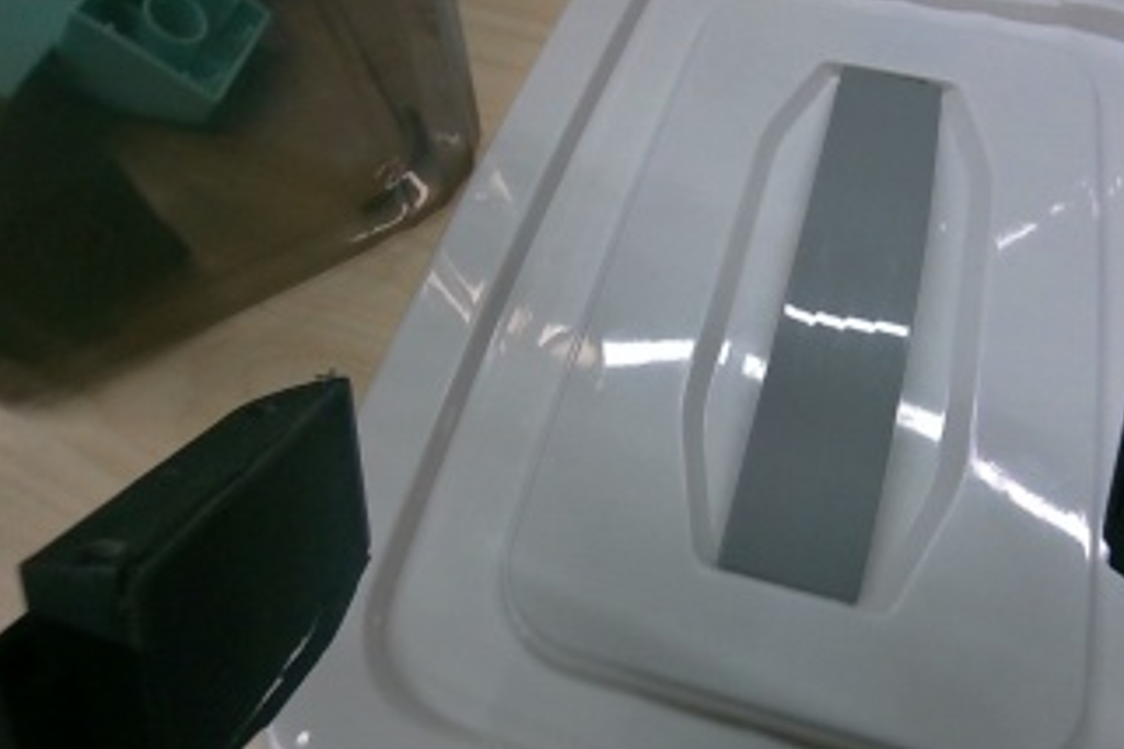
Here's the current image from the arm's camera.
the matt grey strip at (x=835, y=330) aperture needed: 25 mm
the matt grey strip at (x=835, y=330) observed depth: 148 mm
